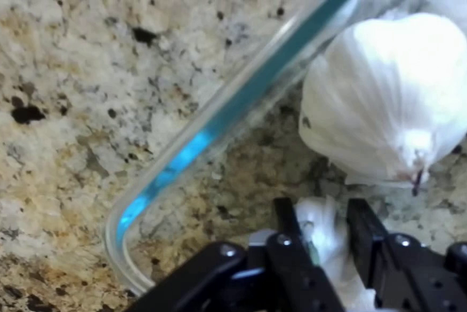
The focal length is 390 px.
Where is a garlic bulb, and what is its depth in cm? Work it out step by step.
Location: (389, 102)
Edges: (333, 40), (450, 150)
Span in pixels = √((450 - 333)² + (150 - 40)²) = 161 px
Real span ≈ 5.4 cm
Depth = focal length · real span / span in pixels = 390 · 5.4 / 161 = 13.1 cm
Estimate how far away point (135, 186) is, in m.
0.209
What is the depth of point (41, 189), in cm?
21.9
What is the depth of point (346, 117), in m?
0.132
